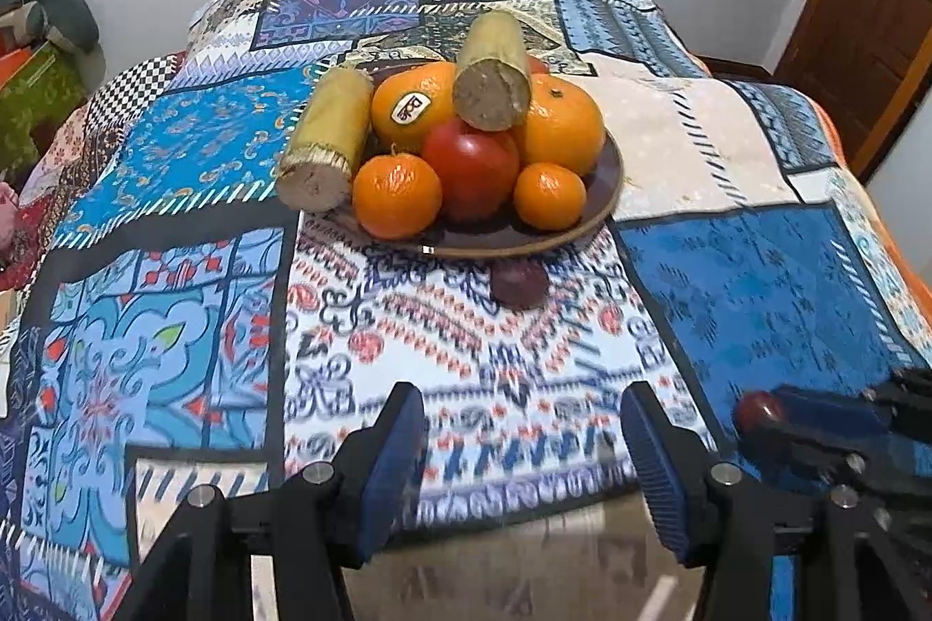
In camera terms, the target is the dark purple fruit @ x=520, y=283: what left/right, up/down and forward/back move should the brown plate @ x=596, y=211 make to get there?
1.5 in to the left, 1.5 in down and 1.4 in back
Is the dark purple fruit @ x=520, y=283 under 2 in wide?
yes
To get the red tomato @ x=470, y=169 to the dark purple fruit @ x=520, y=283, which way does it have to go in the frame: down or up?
down
